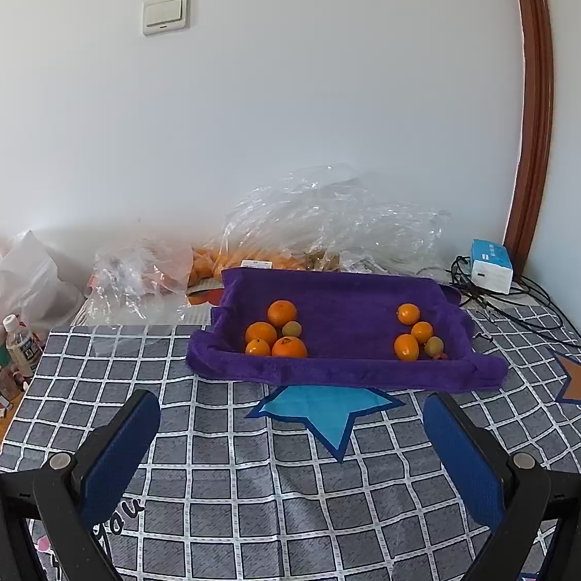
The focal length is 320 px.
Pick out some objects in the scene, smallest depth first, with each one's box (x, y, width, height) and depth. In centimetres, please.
1. orange fruit: [272, 336, 35, 22], 36.7 cm
2. orange fruit: [245, 338, 26, 18], 36.8 cm
3. orange fruit: [394, 334, 25, 27], 38.3 cm
4. brown round fruit: [424, 336, 20, 23], 38.7 cm
5. orange fruit: [245, 321, 33, 26], 39.8 cm
6. orange fruit: [410, 321, 24, 23], 40.8 cm
7. brown round fruit: [281, 320, 21, 17], 42.1 cm
8. orange fruit: [267, 300, 30, 28], 43.5 cm
9. orange fruit: [397, 303, 23, 23], 44.2 cm
10. purple cloth tray: [187, 268, 321, 124], 45.9 cm
11. clear plastic bag: [85, 239, 109, 86], 46.2 cm
12. blue and white box: [471, 239, 42, 55], 53.5 cm
13. orange fruit: [192, 256, 21, 22], 56.6 cm
14. clear plastic bag: [214, 165, 235, 112], 58.2 cm

